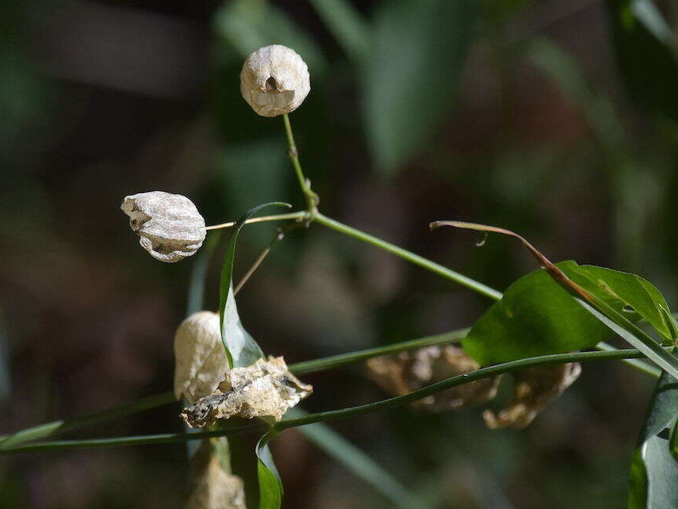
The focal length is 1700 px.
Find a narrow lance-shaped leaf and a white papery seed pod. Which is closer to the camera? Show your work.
Narrow lance-shaped leaf: at (659, 506), depth ≈ 24.5 cm
White papery seed pod: at (198, 356), depth ≈ 27.6 cm
Depths: 24.5 < 27.6
Closer: narrow lance-shaped leaf
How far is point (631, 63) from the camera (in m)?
0.350
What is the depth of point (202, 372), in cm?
27.6
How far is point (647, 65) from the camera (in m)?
0.350
